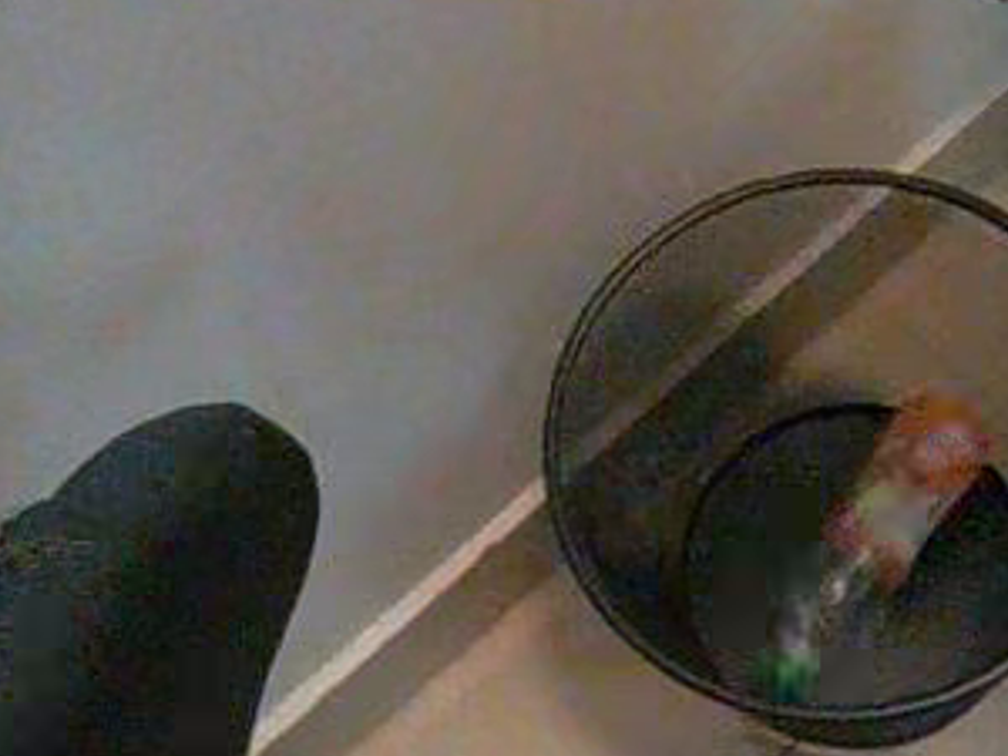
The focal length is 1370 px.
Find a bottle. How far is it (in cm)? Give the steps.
Position in the image: (929, 455)
Opposite edges: (827, 523), (905, 575)
Size in the image = sqrt((905 - 827)^2 + (575 - 523)^2) = 94 px
Real size: about 5.2 cm
Depth = focal length * real size / size in the image = 1370 * 5.2 / 94 = 75.8 cm
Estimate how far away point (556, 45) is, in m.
0.551
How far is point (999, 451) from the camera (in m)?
0.775
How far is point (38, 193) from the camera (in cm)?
42.2
